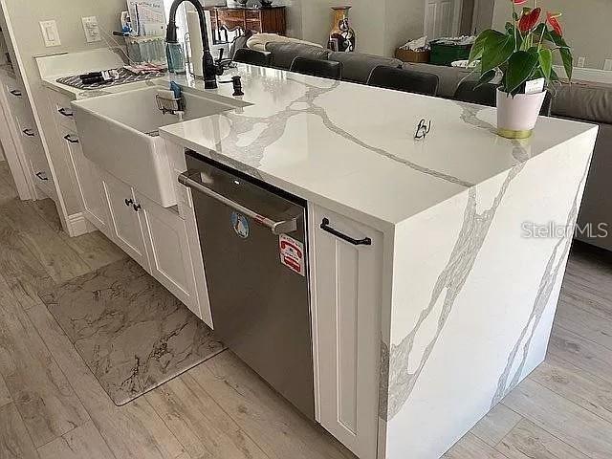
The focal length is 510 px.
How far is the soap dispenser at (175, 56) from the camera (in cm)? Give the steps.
Edge pixels: (174, 42), (177, 74)
Physical size ≈ 15.9 cm
Size in the image = √((177 − 174)² + (74 − 42)²) = 32 px
Distance = focal length × physical size / size in the image = 510 × 15.9 / 32 = 253.4 cm
